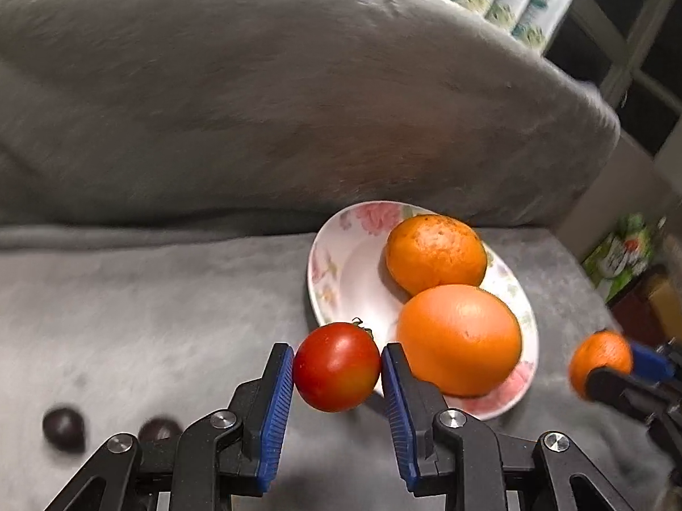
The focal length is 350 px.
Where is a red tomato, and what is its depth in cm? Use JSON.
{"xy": [337, 366], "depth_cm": 10.9}
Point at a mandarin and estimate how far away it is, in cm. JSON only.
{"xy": [598, 360], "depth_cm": 12.8}
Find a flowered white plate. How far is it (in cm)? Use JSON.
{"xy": [338, 273], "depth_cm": 22.4}
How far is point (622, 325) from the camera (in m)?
0.60
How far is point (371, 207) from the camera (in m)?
0.26
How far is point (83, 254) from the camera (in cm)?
18.5
